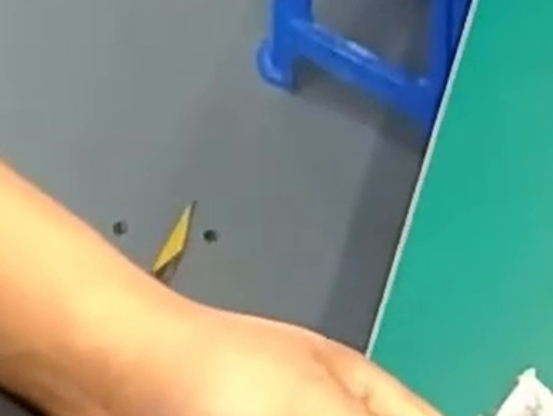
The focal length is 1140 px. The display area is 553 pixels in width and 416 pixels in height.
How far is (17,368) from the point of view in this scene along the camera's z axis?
0.345 m

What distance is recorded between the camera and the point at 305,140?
1.532m

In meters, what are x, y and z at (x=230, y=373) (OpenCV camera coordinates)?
(-0.013, 0.047, 0.326)

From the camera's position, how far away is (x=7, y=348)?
0.342 metres

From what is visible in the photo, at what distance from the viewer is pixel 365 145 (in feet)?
4.859

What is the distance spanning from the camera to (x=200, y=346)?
0.335 meters

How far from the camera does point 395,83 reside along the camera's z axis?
1.370 meters

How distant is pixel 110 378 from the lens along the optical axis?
0.332 m

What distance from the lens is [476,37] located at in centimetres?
73.6

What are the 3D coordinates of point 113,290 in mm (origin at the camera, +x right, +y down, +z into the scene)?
(-48, 25, 343)

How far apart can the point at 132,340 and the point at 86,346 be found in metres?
0.013

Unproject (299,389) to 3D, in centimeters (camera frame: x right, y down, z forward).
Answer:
(0.6, 5.2, 32.4)

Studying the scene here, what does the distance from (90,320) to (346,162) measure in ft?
3.837

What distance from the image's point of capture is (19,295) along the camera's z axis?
0.337 metres
